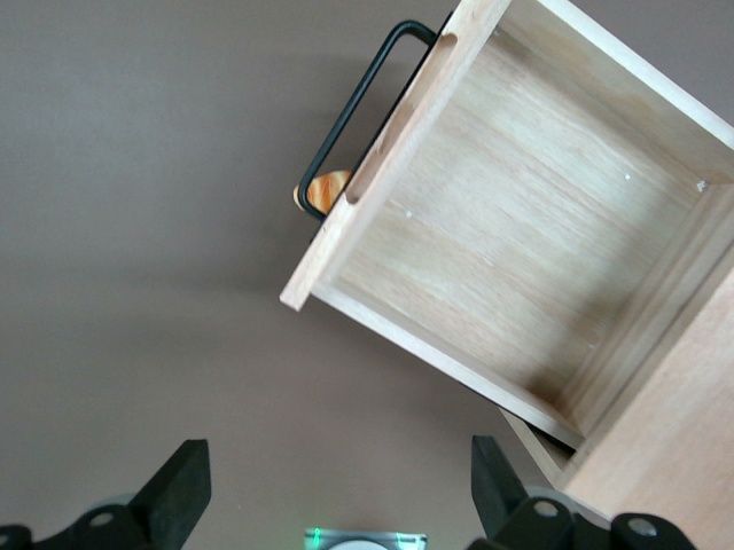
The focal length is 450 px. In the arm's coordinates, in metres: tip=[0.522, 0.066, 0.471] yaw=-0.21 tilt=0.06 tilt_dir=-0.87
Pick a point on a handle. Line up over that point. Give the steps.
Handle: at (416, 29)
Going straight down, the gripper lands at: (342, 299)
Offset right in the image ≈ 0.061 m
Offset up in the image ≈ 0.205 m
Image right, in the arm's axes = (cos(yaw), sin(yaw)) = (cos(-0.21), sin(-0.21)) = (0.978, -0.208)
Image up, in the arm's axes = (-sin(yaw), cos(yaw)) = (0.208, 0.978)
Move = offset right · image right + offset up · image up = 0.061 · (0.978, -0.208) + 0.205 · (0.208, 0.978) = (0.102, 0.188) m
Target = tip + move = (0.522, 0.066) + (0.102, 0.188) = (0.624, 0.254) m
Length of the move = √(0.102² + 0.188²) = 0.214 m
Already lined up (within 0.02 m)? 0.214 ≥ 0.02, so no
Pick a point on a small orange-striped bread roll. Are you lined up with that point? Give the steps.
Small orange-striped bread roll: at (325, 188)
Going straight down, the gripper lands at: (342, 299)
Offset right in the image ≈ -0.024 m
Offset up in the image ≈ 0.087 m
Image right, in the arm's axes = (cos(yaw), sin(yaw)) = (cos(-0.21), sin(-0.21)) = (0.978, -0.208)
Image up, in the arm's axes = (-sin(yaw), cos(yaw)) = (0.208, 0.978)
Move = offset right · image right + offset up · image up = -0.024 · (0.978, -0.208) + 0.087 · (0.208, 0.978) = (-0.005, 0.090) m
Target = tip + move = (0.522, 0.066) + (-0.005, 0.090) = (0.517, 0.156) m
Length of the move = √((-0.005)² + 0.090²) = 0.090 m
Lined up (within 0.02 m)? 0.090 ≥ 0.02, so no
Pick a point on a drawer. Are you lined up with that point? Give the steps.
Drawer: at (529, 229)
Going straight down, the gripper lands at: (342, 299)
Offset right in the image ≈ 0.177 m
Offset up in the image ≈ 0.047 m
Image right, in the arm's axes = (cos(yaw), sin(yaw)) = (cos(-0.21), sin(-0.21)) = (0.978, -0.208)
Image up, in the arm's axes = (-sin(yaw), cos(yaw)) = (0.208, 0.978)
Move = offset right · image right + offset up · image up = 0.177 · (0.978, -0.208) + 0.047 · (0.208, 0.978) = (0.183, 0.009) m
Target = tip + move = (0.522, 0.066) + (0.183, 0.009) = (0.705, 0.075) m
Length of the move = √(0.183² + 0.009²) = 0.183 m
Lined up (within 0.02 m)? 0.183 ≥ 0.02, so no
